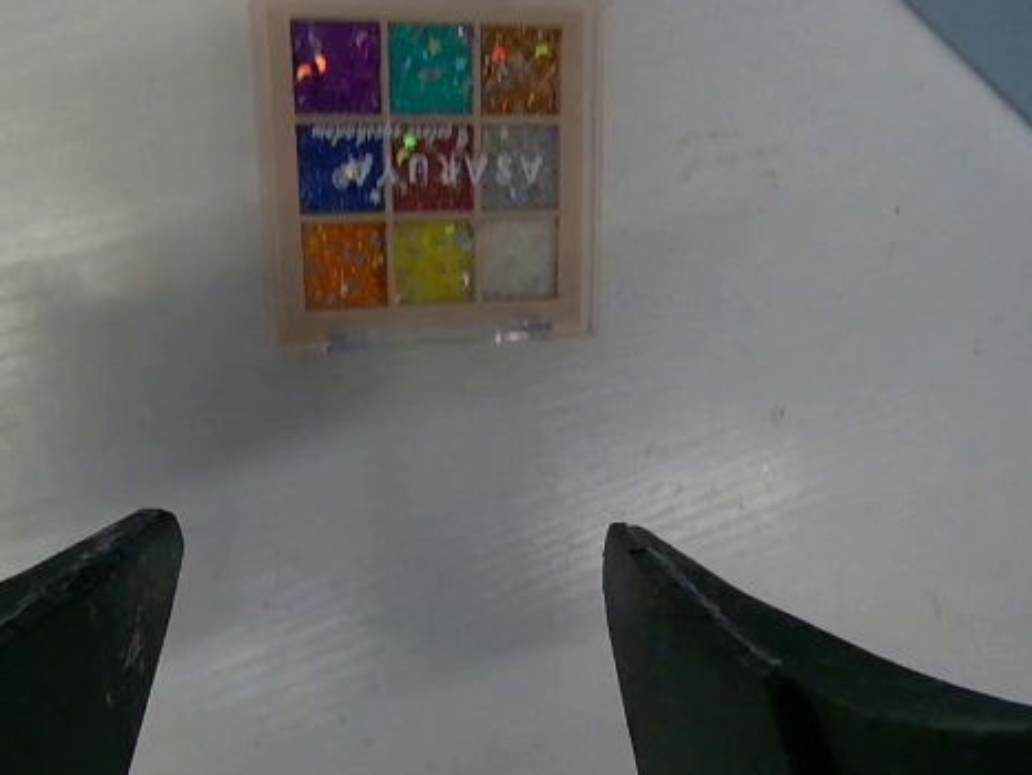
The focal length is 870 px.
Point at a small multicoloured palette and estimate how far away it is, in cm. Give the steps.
Position in the image: (428, 116)
Edge pixels: (264, 161), (594, 161)
Apparent span = 594 − 264 = 330 px
True span ≈ 7.2 cm
Distance from the camera = focal length × true span / apparent span = 870 × 7.2 / 330 = 19.0 cm
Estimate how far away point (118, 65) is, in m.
0.165
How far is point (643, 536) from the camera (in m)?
0.134
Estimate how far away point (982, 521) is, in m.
0.247
